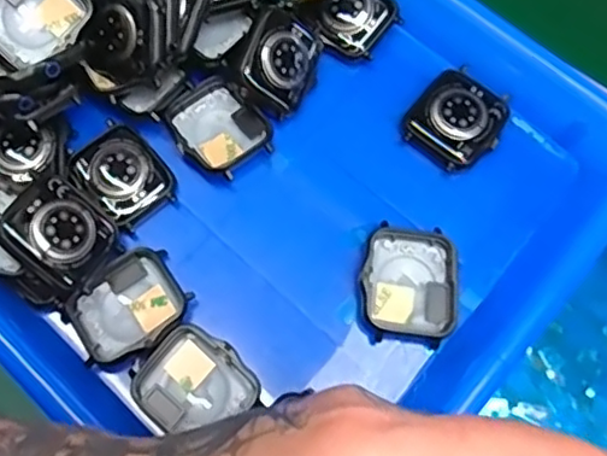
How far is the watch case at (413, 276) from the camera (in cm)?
28.5
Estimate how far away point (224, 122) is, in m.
0.30
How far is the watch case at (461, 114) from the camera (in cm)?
31.2
